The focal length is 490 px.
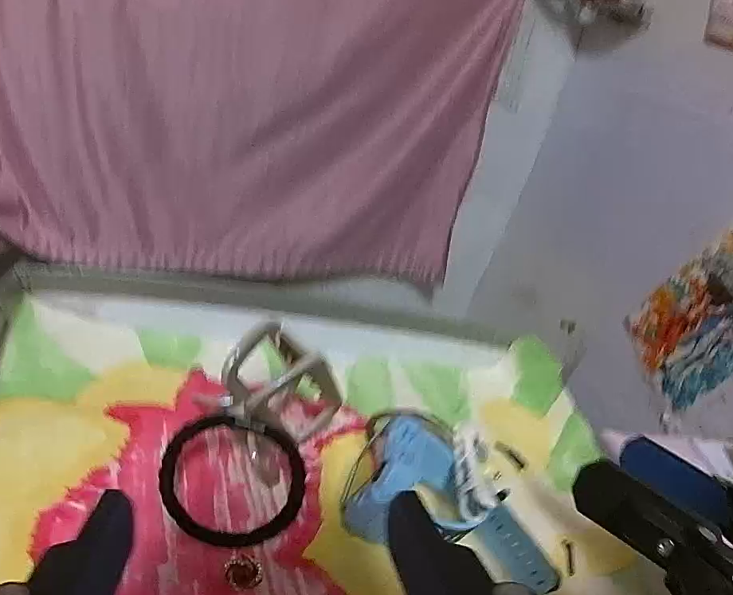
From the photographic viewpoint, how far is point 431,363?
346 millimetres

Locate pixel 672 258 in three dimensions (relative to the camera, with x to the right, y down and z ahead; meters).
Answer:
(0.674, -0.111, 0.920)

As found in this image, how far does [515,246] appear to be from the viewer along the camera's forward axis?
4.539 ft

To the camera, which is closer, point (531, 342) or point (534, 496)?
point (534, 496)

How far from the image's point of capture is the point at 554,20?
113.3cm

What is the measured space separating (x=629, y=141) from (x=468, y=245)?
56.7 centimetres

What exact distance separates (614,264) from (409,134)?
57.1cm

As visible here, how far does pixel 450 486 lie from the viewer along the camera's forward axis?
0.214m

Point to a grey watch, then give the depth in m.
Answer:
(281, 382), 0.177 m

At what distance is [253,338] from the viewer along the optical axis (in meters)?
0.190

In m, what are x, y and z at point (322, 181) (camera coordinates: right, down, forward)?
(-0.098, -0.280, 1.159)

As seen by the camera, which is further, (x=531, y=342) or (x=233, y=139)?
(x=233, y=139)

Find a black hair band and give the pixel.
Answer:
(233, 486)

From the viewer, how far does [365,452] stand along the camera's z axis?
239 millimetres

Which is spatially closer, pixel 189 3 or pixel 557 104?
pixel 189 3

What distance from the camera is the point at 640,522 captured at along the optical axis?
0.121 metres

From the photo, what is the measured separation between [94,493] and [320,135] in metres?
1.053

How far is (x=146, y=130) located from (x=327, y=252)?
1.741 feet

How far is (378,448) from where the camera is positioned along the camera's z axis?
0.194 m
